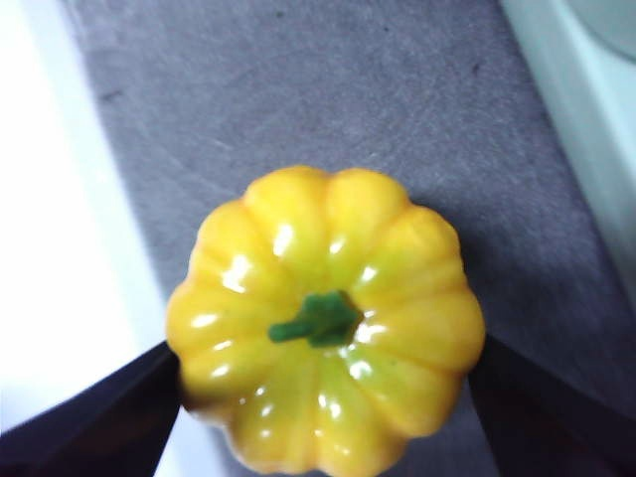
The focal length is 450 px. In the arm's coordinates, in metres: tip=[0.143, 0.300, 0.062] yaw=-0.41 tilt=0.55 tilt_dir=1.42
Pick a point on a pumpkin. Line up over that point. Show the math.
Pumpkin: pixel (324, 317)
Spot straight below the gripper: (329, 344)
Gap right in the image ≈ 0.003 m
Gap up in the image ≈ 0.008 m
Image right, in the arm's axes = (cos(yaw), sin(yaw)) = (cos(-0.41), sin(-0.41)) = (0.917, -0.399)
Image up, in the arm's axes = (-sin(yaw), cos(yaw)) = (0.399, 0.917)
Move = gap right × image right + gap up × image up = 0.003 × (0.917, -0.399) + 0.008 × (0.399, 0.917) = (0.006, 0.006) m
Target = tip + move = (0.143, 0.300) + (0.006, 0.006) = (0.149, 0.306) m
Length of the move = √(0.006² + 0.006²) = 0.008 m
Lined up before the move (within 0.02 m)? 0.008 < 0.02, so yes
